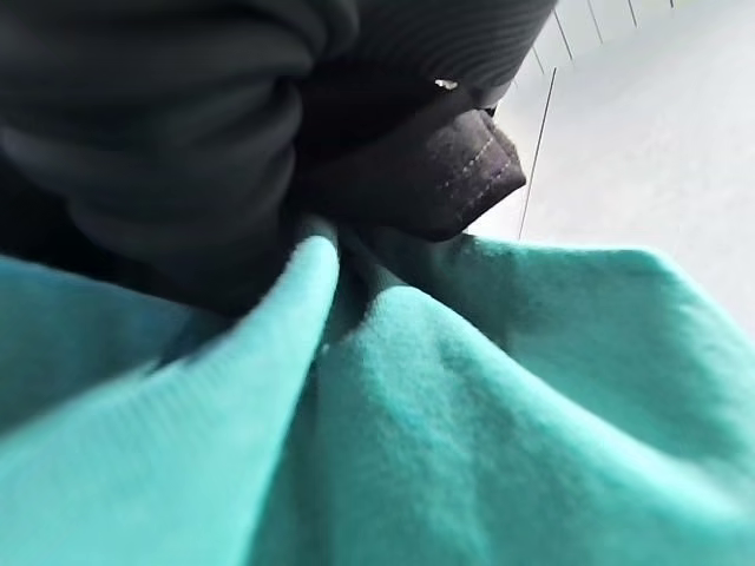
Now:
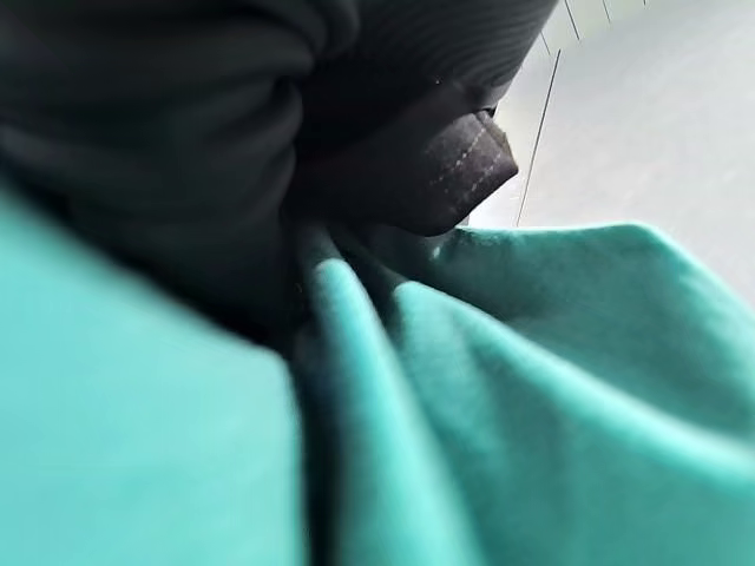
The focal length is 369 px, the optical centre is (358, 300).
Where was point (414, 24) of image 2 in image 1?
on the gripper
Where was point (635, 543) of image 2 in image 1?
out of view
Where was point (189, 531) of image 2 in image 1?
out of view
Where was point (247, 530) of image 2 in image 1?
out of view
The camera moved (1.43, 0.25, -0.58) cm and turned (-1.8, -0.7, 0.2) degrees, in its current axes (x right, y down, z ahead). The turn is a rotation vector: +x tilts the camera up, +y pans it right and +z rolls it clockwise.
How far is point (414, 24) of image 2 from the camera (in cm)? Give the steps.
Match in image 1: it moves with the camera, so can't triangulate
Depth by eye ≈ 6.9 cm
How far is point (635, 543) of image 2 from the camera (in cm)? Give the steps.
Match in image 1: out of view, so can't triangulate
Depth by eye ≈ 5.3 cm
